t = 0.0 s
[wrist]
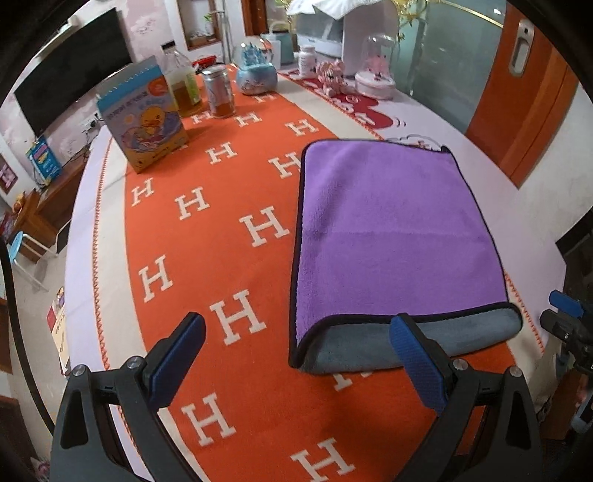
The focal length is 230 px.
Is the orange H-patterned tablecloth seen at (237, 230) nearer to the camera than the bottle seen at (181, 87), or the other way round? The orange H-patterned tablecloth.
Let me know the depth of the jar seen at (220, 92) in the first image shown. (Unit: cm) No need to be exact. 35 cm.
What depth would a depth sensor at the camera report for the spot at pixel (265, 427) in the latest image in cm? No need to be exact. 16 cm.
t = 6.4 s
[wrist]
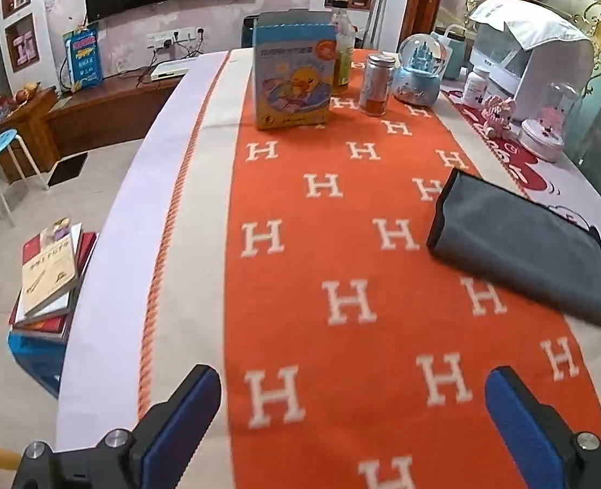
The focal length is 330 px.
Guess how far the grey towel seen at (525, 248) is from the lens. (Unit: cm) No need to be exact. 35 cm.
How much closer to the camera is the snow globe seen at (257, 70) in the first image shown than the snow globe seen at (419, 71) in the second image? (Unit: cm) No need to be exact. 18 cm.
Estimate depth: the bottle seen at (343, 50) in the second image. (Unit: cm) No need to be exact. 55 cm.
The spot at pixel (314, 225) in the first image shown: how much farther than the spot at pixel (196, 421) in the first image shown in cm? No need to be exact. 9 cm.
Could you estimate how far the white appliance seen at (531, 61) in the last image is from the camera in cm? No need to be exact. 50 cm.
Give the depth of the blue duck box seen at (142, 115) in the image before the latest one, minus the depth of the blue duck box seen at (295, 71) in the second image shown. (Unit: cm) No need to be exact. -19 cm.
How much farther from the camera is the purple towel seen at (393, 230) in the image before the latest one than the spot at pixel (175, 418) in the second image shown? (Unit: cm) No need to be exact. 17 cm.
